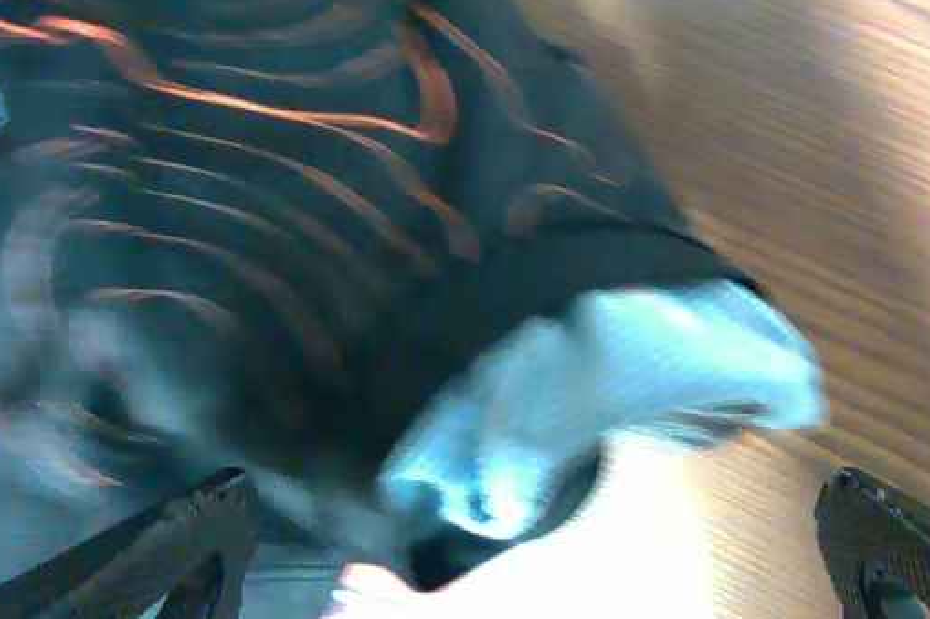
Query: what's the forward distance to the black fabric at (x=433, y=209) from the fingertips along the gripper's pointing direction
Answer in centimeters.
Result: ~16.2 cm
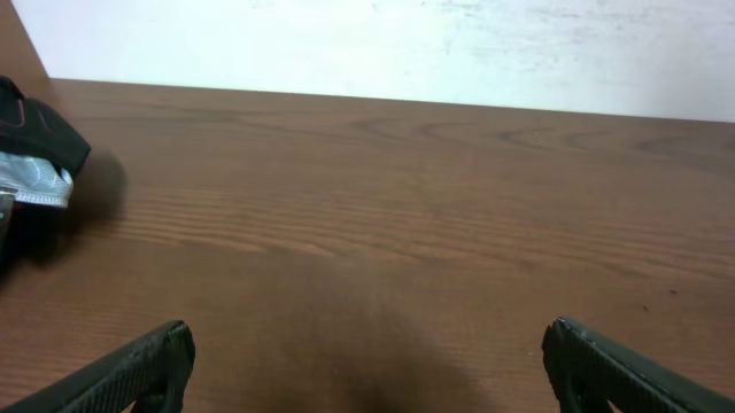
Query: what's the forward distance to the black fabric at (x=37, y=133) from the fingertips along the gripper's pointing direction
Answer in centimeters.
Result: ~20.9 cm
